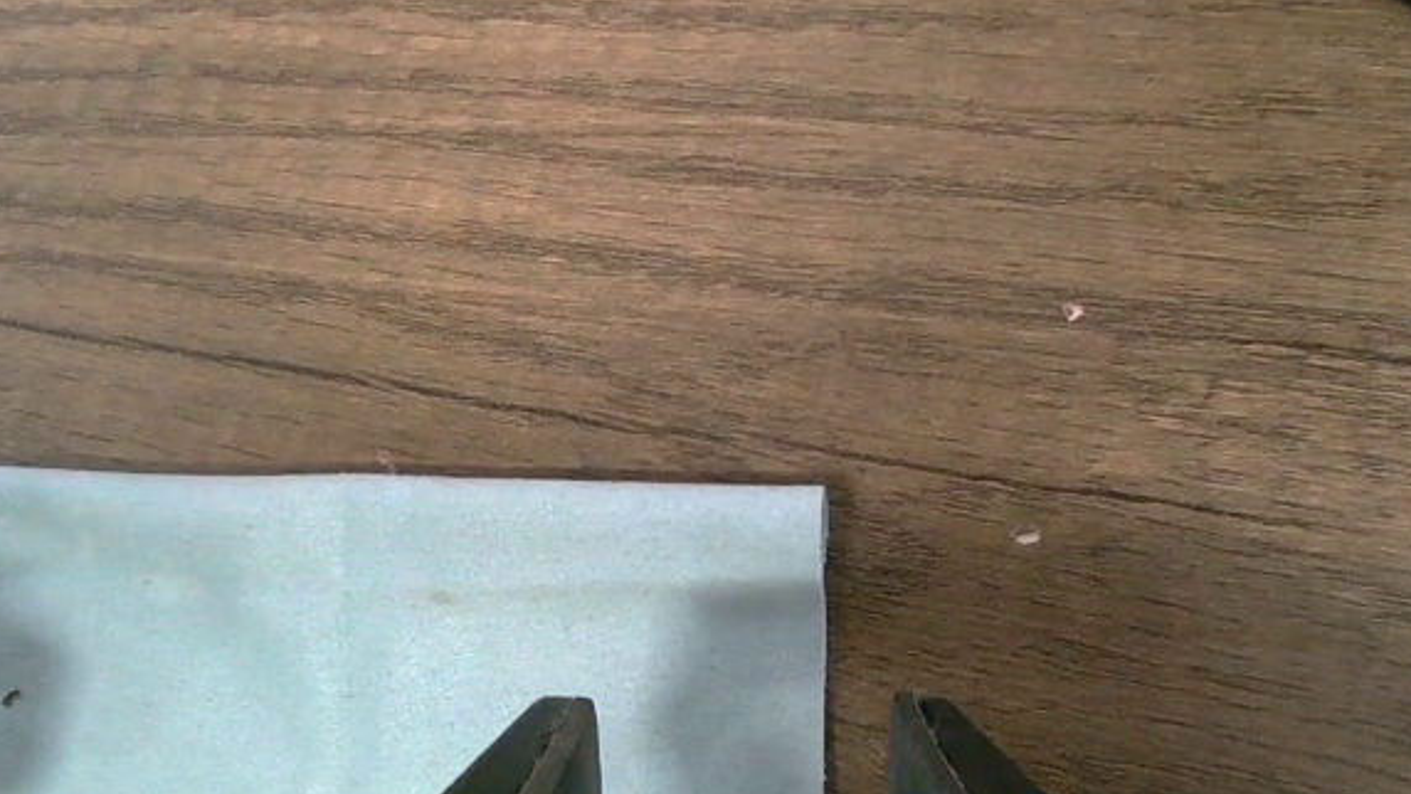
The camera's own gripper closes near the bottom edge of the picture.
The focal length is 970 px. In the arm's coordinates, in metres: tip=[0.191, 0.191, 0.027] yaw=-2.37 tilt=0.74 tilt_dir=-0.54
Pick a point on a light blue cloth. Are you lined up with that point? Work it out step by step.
Light blue cloth: at (213, 681)
Where the gripper would land if lowered straight down: (774, 744)
Gap right in the picture ~ -0.077 m
Gap up in the picture ~ 0.007 m
Picture right, in the arm's axes = (cos(yaw), sin(yaw)) = (cos(-2.37), sin(-2.37)) = (-0.717, -0.697)
Picture up, in the arm's axes = (-sin(yaw), cos(yaw)) = (0.697, -0.717)
Move = gap right * picture right + gap up * picture up = -0.077 * (-0.717, -0.697) + 0.007 * (0.697, -0.717) = (0.060, 0.049) m
Goal = tip + move = (0.191, 0.191) + (0.060, 0.049) = (0.251, 0.240) m
Distance to move = sqrt(0.060**2 + 0.049**2) = 0.077 m
Lined up (within 0.02 m)? 0.077 >= 0.02, so no
